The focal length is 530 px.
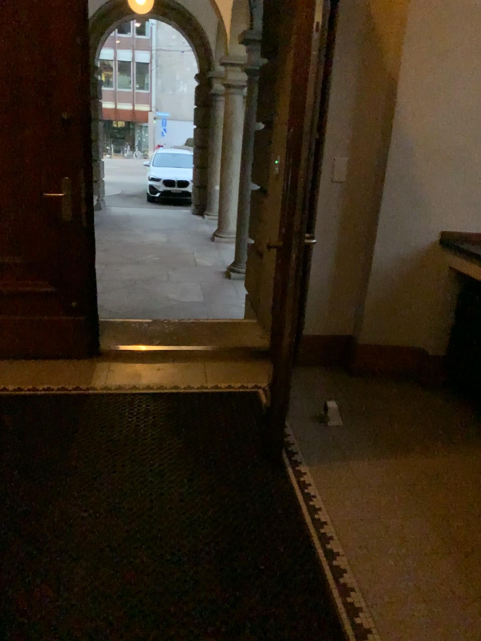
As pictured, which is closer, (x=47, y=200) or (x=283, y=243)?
(x=283, y=243)

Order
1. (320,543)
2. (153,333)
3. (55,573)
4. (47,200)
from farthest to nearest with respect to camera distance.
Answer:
1. (153,333)
2. (47,200)
3. (320,543)
4. (55,573)

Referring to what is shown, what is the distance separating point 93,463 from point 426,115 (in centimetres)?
252

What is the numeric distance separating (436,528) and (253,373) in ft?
4.98

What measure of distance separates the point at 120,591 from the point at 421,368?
2.29 m

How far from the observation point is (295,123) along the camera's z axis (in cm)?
238

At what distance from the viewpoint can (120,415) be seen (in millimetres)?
2785

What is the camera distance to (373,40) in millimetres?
2949

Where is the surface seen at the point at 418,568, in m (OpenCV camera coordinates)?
(0.63, 0.91, 1.88)

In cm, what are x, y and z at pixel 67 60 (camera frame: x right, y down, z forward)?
(-92, -136, 284)

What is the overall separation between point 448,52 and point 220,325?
89.1 inches

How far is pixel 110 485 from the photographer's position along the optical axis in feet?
7.30

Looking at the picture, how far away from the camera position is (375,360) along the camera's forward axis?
338 centimetres

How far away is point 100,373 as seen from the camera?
127 inches

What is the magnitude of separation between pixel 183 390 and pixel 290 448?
0.84 m

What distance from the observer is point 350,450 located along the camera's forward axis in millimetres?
2574

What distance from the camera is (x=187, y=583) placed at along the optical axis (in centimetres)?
177

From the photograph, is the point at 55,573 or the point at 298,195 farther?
the point at 298,195

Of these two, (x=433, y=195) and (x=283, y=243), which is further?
(x=433, y=195)

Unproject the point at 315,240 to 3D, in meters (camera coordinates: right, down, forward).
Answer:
(0.47, -0.45, 3.29)

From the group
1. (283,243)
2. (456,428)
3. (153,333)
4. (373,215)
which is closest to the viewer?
(283,243)

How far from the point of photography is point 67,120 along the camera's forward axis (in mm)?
2934

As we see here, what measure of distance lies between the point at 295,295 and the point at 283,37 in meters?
2.04
